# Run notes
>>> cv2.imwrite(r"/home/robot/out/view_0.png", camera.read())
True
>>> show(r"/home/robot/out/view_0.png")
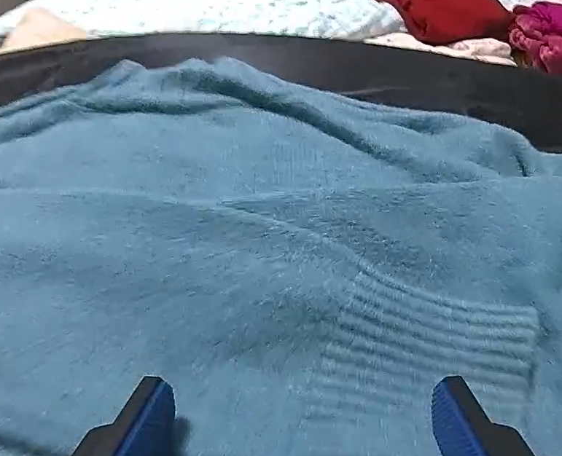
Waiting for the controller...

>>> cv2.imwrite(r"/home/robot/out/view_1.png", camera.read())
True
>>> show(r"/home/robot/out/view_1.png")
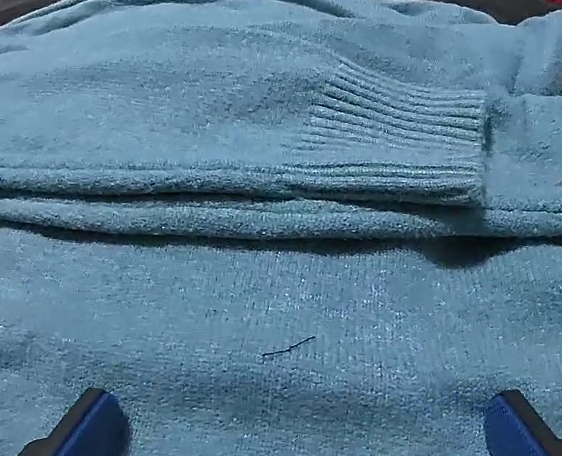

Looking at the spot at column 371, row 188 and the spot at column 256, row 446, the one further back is the spot at column 371, row 188.
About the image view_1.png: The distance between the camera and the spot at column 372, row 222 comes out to 13.3 centimetres.
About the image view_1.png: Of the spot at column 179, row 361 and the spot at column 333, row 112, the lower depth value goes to the spot at column 179, row 361.
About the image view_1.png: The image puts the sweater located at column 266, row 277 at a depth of 12.8 centimetres.
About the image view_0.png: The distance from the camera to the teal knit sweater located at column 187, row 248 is 14.6 centimetres.
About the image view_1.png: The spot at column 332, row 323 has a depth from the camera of 11.7 centimetres.
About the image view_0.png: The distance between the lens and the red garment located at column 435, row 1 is 82.1 centimetres.
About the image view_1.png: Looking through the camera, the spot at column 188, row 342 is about 11.4 centimetres away.
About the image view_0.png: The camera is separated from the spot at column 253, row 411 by 11.5 centimetres.
